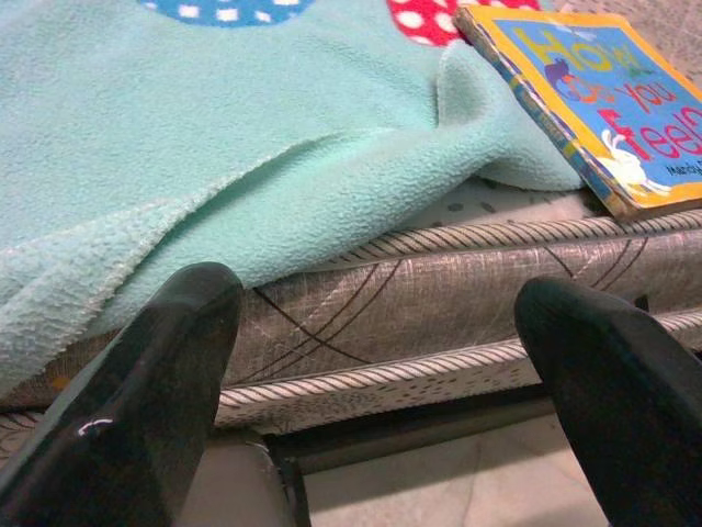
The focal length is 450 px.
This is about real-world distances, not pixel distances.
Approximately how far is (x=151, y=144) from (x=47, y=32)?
91mm

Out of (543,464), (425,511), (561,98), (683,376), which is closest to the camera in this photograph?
(683,376)

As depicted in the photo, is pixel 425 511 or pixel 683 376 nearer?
pixel 683 376

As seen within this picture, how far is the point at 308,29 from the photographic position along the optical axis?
262 millimetres

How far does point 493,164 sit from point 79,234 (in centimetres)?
16.3

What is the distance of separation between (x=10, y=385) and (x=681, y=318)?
34.2 cm

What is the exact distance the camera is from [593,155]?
0.237 meters

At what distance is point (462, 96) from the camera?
22.2 cm

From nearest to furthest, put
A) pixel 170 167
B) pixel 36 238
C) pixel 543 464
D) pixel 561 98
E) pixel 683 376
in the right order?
pixel 683 376 → pixel 36 238 → pixel 170 167 → pixel 561 98 → pixel 543 464

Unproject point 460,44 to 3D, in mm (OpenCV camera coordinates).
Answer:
(59, -125, 255)

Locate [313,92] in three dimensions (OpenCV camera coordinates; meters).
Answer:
(-0.022, -0.086, 0.225)

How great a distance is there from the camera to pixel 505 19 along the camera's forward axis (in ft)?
1.007

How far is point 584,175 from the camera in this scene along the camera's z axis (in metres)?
0.236

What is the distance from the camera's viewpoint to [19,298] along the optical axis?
13.2 cm

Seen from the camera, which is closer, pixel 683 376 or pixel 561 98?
pixel 683 376

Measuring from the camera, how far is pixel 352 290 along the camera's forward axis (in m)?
0.186

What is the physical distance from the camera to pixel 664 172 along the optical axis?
0.245m

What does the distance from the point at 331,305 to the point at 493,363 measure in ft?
0.355

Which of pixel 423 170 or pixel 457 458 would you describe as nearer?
pixel 423 170

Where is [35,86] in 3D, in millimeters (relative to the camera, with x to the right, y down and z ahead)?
(-139, -76, 190)

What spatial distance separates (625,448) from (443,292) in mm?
137

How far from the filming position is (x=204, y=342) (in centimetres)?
7.7

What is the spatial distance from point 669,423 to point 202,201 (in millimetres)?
146
